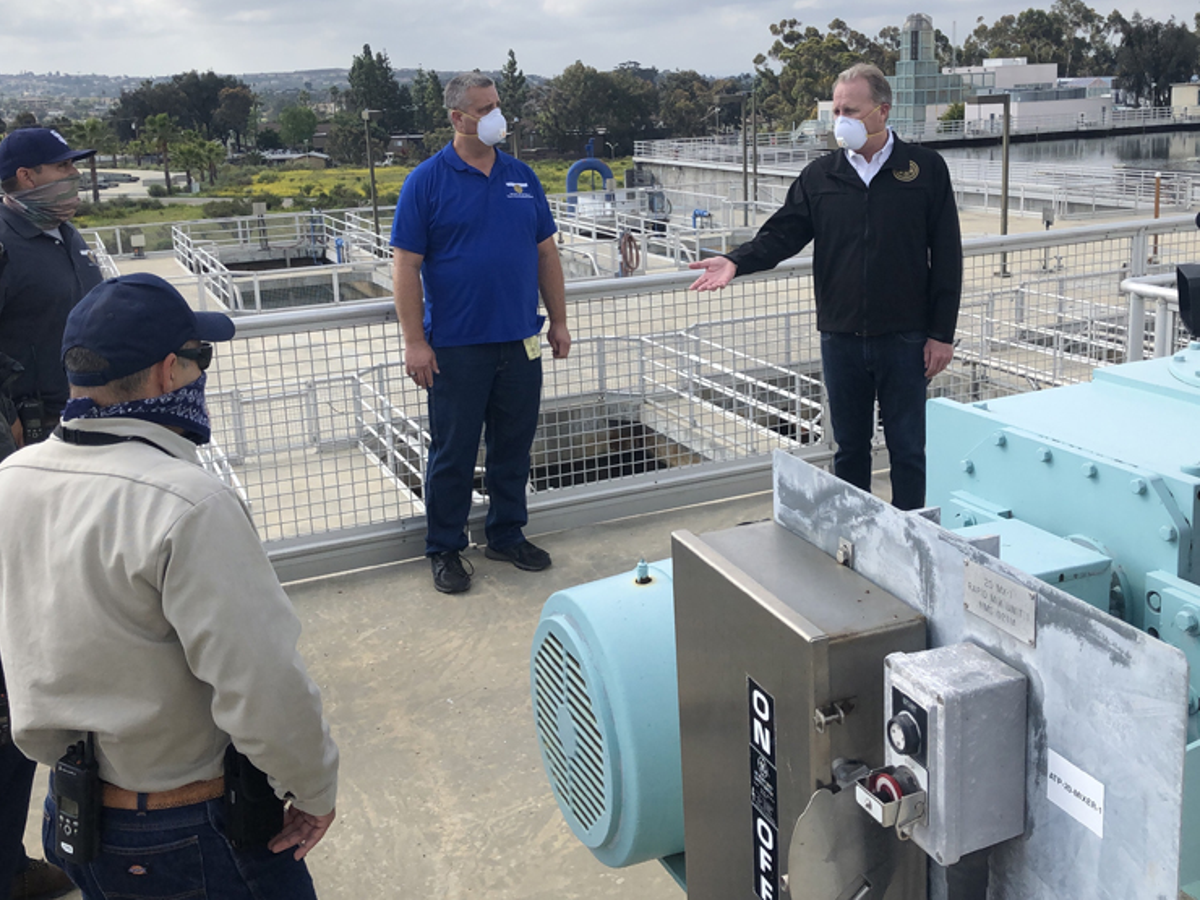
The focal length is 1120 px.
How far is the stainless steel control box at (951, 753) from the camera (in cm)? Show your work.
Edge pixels: (955, 643), (955, 862)
Actual span ≈ 25.1 cm
Span in pixels = 862 - 643 = 219 px
Depth = focal length * actual span / span in pixels = 1120 * 25.1 / 219 = 128.4 cm
